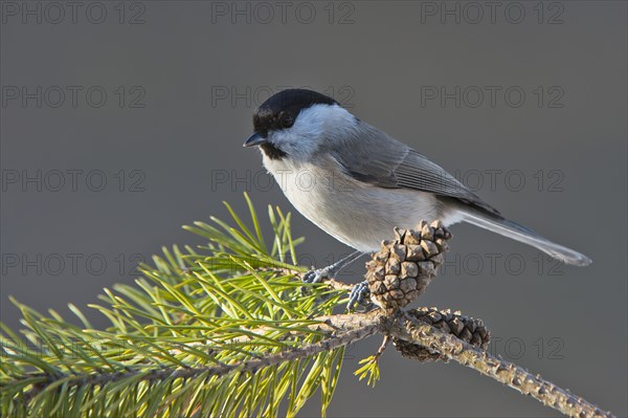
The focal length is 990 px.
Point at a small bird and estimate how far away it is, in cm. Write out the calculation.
Pixel: (366, 177)
Edges: (253, 127), (583, 265)
Size in the image = sqrt((583 - 253)^2 + (265 - 127)^2) = 358 px
Physical size ≈ 11.3 cm
Depth = focal length * physical size / size in the image = 990 * 11.3 / 358 = 31.2 cm
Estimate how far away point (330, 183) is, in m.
0.306
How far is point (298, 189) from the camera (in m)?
0.303
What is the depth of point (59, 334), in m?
0.192
